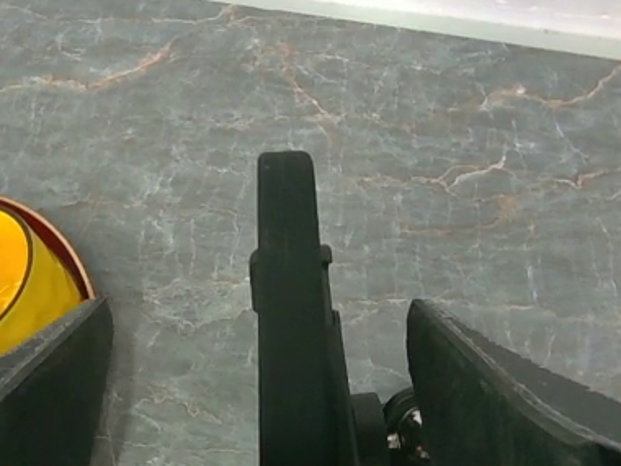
(1) please estimate depth for the phone at pixel (290, 375)
Report lengths in centimetres.
Solution: About 11.0 centimeters
(2) What's the distance to the point at (0, 421) from the camera position (centimetres)?
Solution: About 8.6 centimeters
(3) So how far away from us is the point at (469, 380) in this picture (centimetres)?
Solution: About 10.8 centimeters
(4) How far does the camera sit from the point at (66, 239) (centimetres)?
Solution: About 43.3 centimeters
(5) How far apart, point to point, are the point at (66, 239) and the phone at pixel (290, 375) (centimetres)?
Solution: About 36.4 centimeters
(6) Estimate the real-world distance between the point at (486, 286) and the point at (103, 380). Report lengths in centimetres.
Solution: About 28.1 centimeters
(7) distance camera the point at (103, 380)
Report lengths in centimetres.
Solution: About 14.2 centimeters
